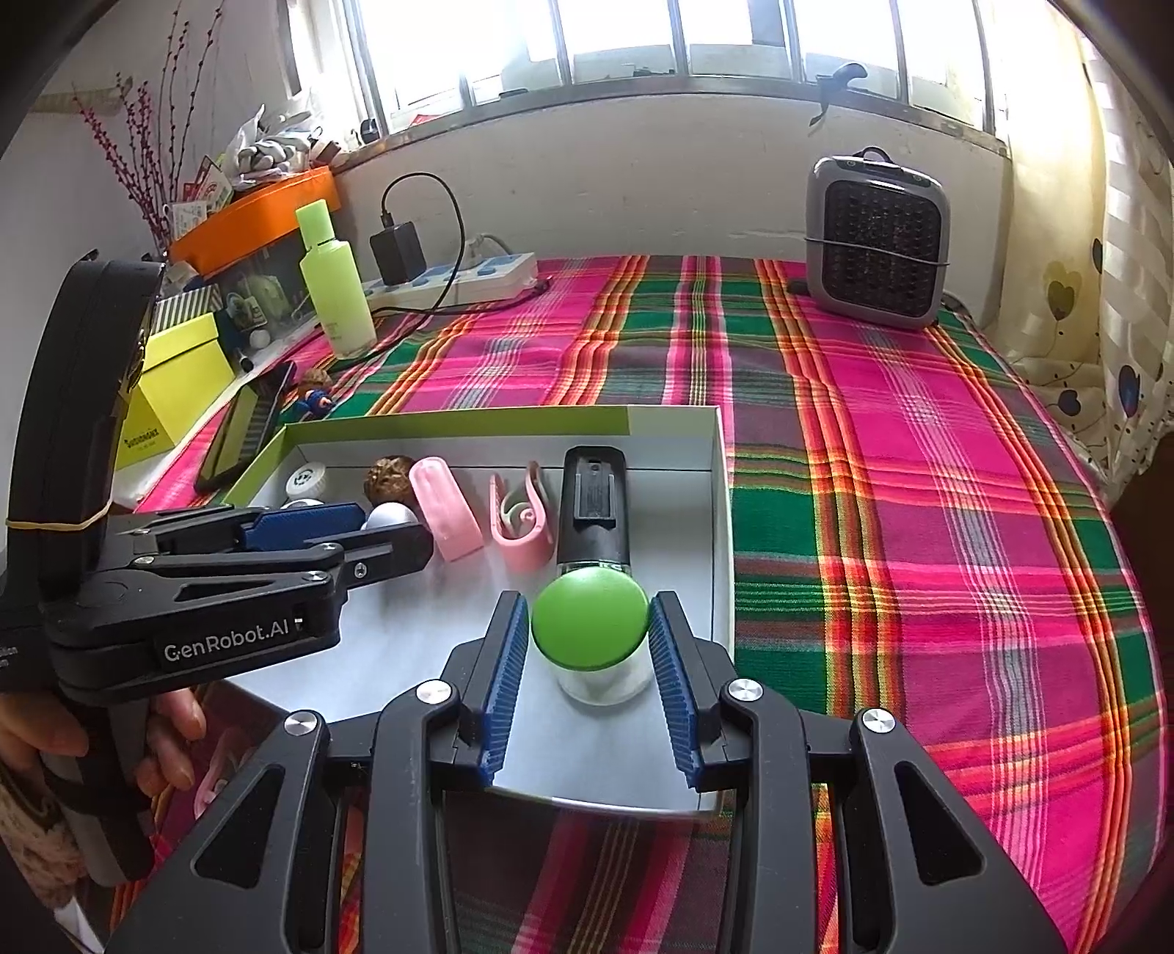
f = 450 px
<question>How much is the width of the green-lidded jar at (588, 621) in centimetres?</question>
<answer>2.9</answer>
<question>Need the farther of the cloth at (931, 564) and the green-lidded jar at (588, 621) from the camera.</question>
<answer>cloth</answer>
<question>What is the Euclidean distance between the small grey heater at (878, 220) and the cloth at (931, 564) in centimetres?</question>
<answer>25.1</answer>
